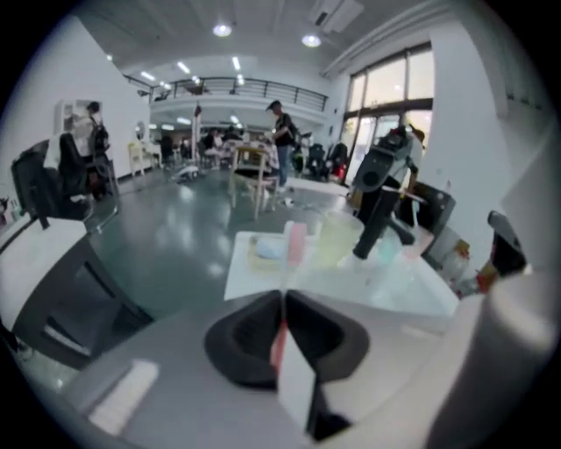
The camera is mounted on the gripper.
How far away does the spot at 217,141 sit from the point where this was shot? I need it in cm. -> 312.6 cm.
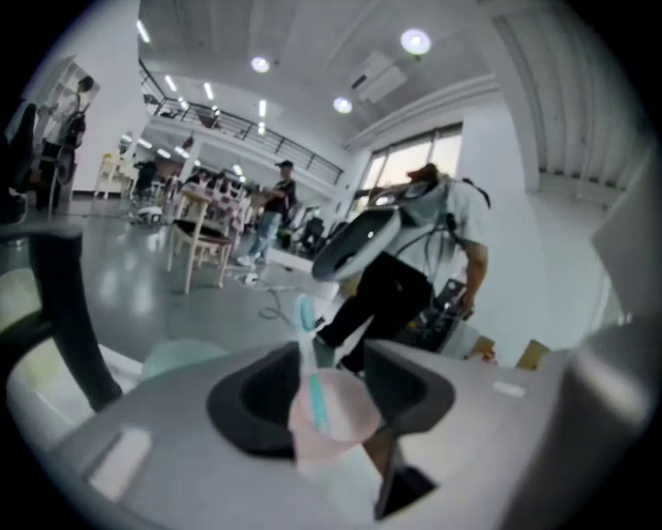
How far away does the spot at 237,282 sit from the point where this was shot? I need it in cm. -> 134.7 cm.
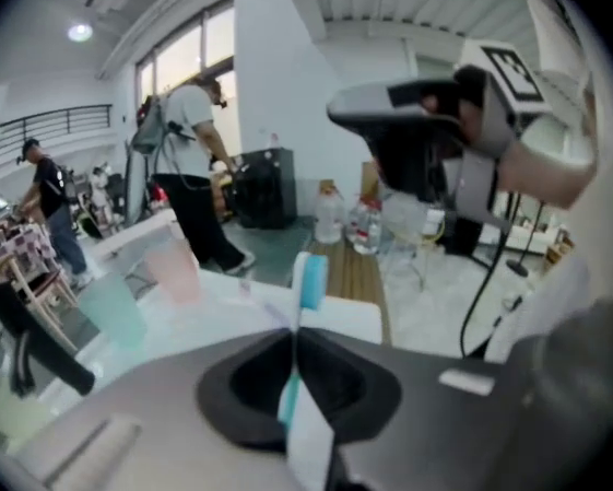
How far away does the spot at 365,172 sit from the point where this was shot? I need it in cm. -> 199.6 cm.
